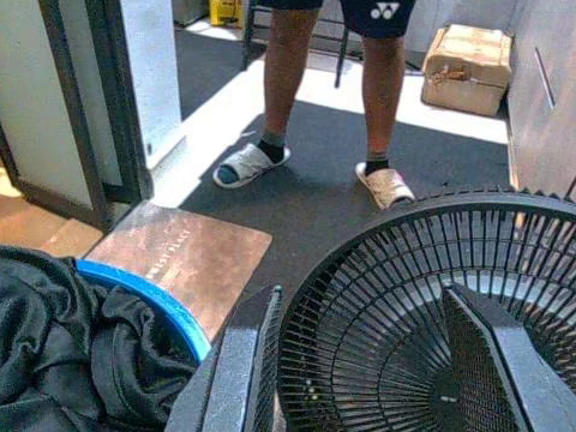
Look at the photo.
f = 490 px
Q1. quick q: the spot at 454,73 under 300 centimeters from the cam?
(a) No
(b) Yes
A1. b

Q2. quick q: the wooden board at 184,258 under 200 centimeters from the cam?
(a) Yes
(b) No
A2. a

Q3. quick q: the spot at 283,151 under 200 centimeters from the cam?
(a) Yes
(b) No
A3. a

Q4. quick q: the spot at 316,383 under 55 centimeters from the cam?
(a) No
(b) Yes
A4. b

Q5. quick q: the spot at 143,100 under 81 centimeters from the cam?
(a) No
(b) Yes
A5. a

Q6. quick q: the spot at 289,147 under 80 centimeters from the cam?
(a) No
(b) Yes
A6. a

